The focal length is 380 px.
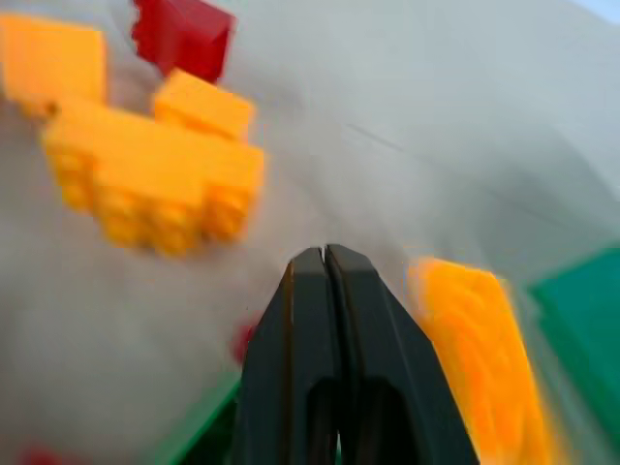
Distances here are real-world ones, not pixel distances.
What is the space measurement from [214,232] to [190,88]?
0.180 feet

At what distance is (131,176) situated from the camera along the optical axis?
4.50 inches

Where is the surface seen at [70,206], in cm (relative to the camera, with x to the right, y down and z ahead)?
(-8.1, -0.9, 13.0)

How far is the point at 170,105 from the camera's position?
135 mm

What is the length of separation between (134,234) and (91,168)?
2.5 centimetres

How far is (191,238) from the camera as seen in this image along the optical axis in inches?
5.28

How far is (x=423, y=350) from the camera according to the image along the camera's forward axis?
6.3cm

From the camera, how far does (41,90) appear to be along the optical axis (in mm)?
126

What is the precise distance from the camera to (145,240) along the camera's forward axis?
0.131 metres

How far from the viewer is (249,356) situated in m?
0.061

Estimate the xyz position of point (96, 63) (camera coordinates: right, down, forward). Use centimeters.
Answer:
(-7.4, -6.0, 13.4)

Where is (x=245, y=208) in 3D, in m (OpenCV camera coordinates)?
(-0.021, -0.008, 0.133)

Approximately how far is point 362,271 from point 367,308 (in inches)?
0.40

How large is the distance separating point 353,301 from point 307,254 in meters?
0.022

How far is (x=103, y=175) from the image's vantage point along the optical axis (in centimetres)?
11.2

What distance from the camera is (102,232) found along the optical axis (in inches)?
5.22
